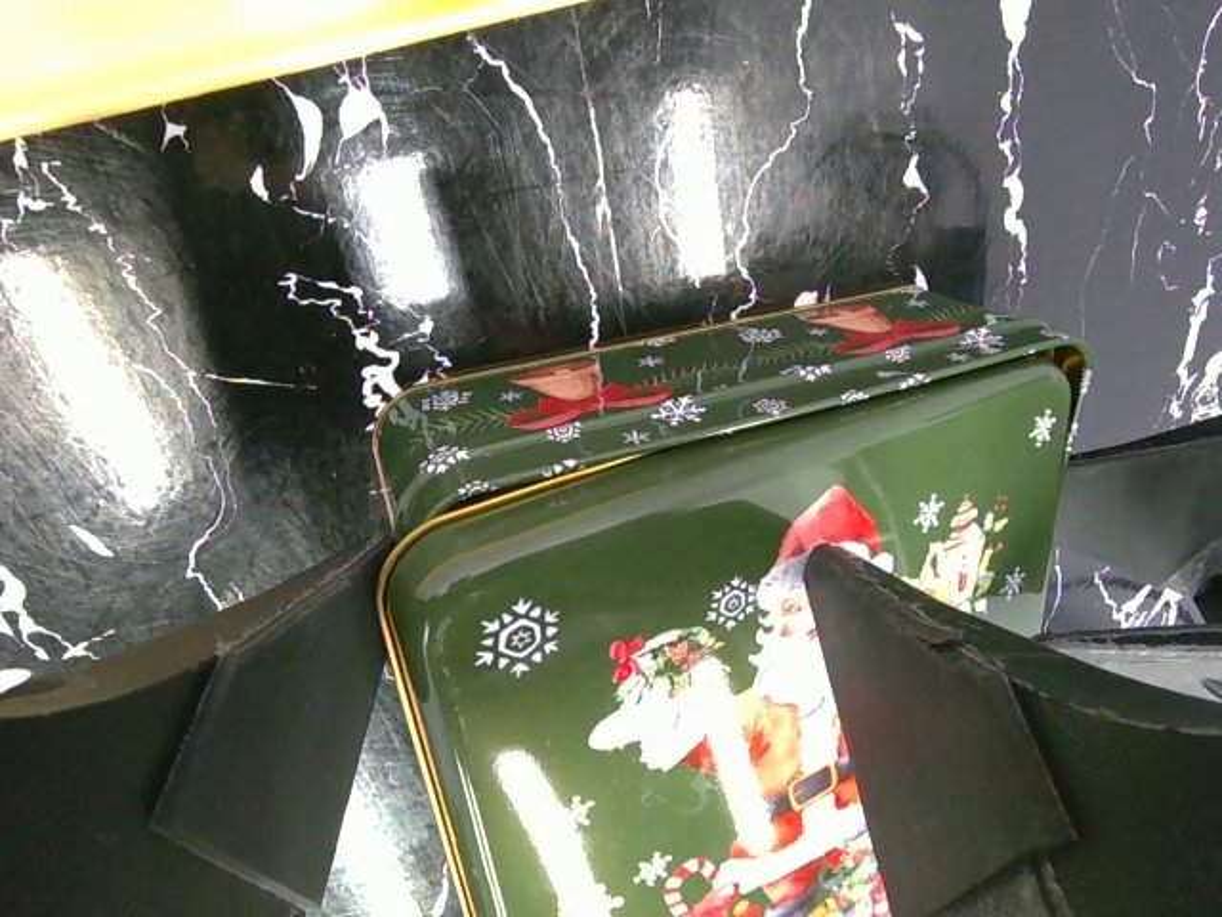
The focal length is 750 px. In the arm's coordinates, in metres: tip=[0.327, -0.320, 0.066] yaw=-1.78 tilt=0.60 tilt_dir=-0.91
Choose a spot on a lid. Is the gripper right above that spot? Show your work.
Lid: at (478, 434)
Where the gripper would land: (604, 562)
Offset right in the image ≈ -0.019 m
Offset up in the image ≈ 0.024 m
Image right, in the arm's axes = (cos(yaw), sin(yaw)) = (cos(-1.78), sin(-1.78)) = (-0.208, -0.978)
Image up, in the arm's axes = (-sin(yaw), cos(yaw)) = (0.978, -0.208)
Move = offset right × image right + offset up × image up = -0.019 × (-0.208, -0.978) + 0.024 × (0.978, -0.208) = (0.027, 0.014) m
New position = tip + move = (0.327, -0.320) + (0.027, 0.014) = (0.354, -0.306) m
Length of the move = √(0.027² + 0.014²) = 0.030 m
Lined up (within 0.02 m)? 0.030 ≥ 0.02, so no
